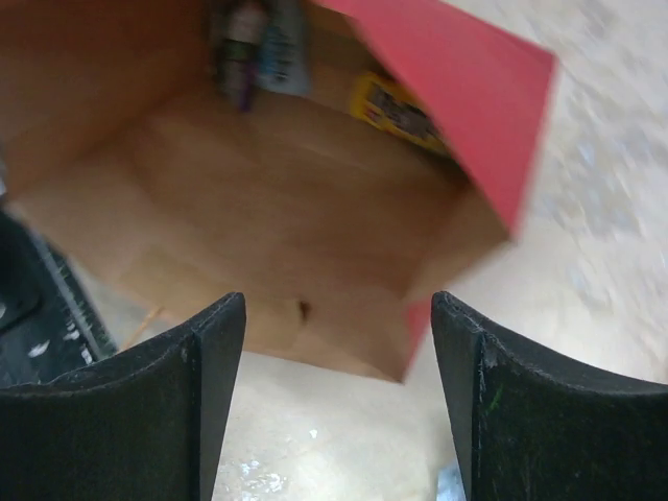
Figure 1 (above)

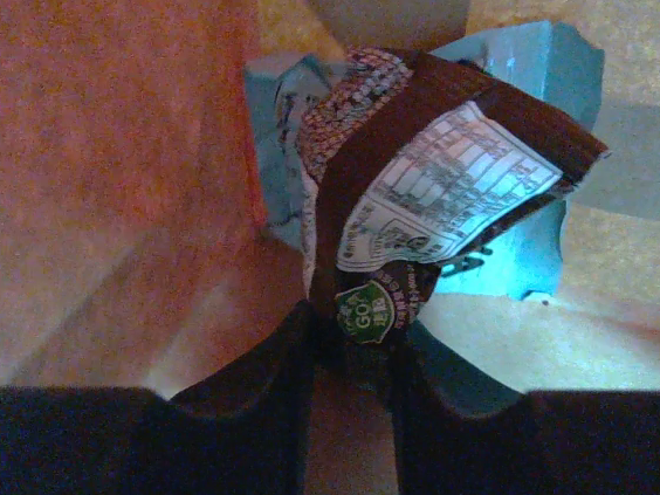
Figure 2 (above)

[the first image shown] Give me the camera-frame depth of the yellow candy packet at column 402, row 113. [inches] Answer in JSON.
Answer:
{"answer_in": 14.7}
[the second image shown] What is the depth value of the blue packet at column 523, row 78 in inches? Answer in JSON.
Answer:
{"answer_in": 4.4}
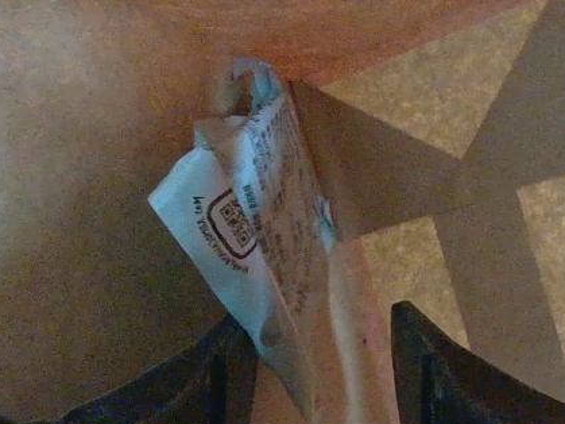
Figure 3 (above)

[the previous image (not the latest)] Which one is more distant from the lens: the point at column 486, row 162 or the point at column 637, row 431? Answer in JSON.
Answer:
{"answer": "point at column 486, row 162"}
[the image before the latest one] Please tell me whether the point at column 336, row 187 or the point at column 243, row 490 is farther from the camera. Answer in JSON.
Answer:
{"answer": "point at column 336, row 187"}
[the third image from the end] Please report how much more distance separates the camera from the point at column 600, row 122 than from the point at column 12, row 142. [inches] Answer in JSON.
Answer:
{"answer_in": 6.8}
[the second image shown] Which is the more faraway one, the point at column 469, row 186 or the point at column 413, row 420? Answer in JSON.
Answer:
{"answer": "point at column 469, row 186"}
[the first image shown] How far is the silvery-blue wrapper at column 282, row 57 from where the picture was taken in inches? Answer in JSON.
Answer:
{"answer_in": 15.6}
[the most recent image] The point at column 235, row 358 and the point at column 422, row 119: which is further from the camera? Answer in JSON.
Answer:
{"answer": "point at column 422, row 119"}
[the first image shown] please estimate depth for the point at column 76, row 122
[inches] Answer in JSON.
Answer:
{"answer_in": 11.0}
